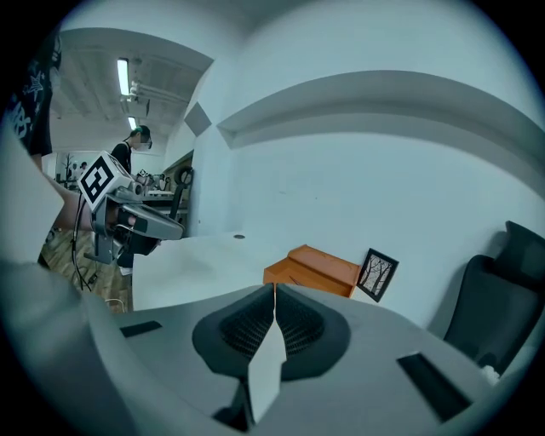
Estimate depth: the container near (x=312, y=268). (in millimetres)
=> Somewhere near 400 millimetres.
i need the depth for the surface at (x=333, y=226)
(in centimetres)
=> 48.8 centimetres.
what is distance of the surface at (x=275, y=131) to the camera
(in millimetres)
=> Looks like 632 millimetres.
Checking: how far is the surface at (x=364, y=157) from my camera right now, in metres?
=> Estimated at 0.390 metres.
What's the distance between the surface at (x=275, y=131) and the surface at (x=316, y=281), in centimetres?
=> roughly 74.3 centimetres
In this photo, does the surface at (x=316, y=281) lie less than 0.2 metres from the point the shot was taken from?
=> nope
